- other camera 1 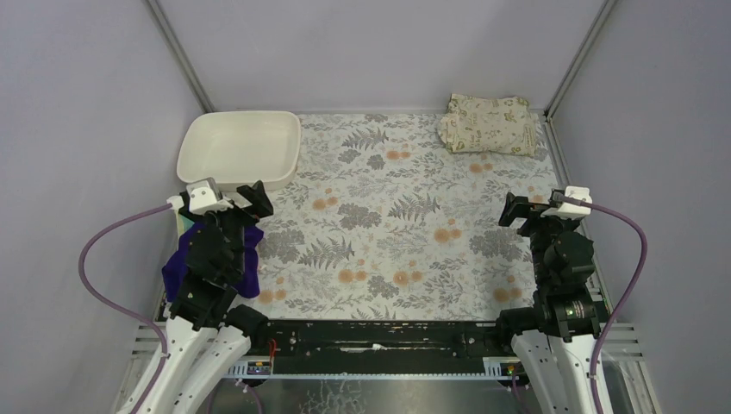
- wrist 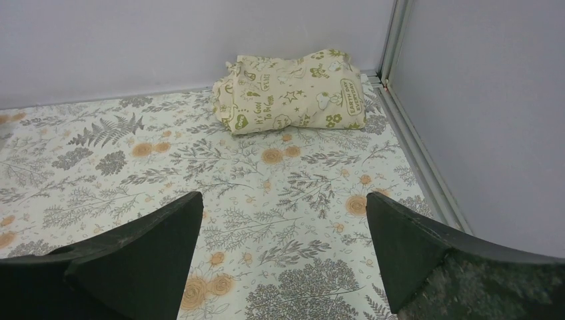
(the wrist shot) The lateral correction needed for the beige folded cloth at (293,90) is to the right.
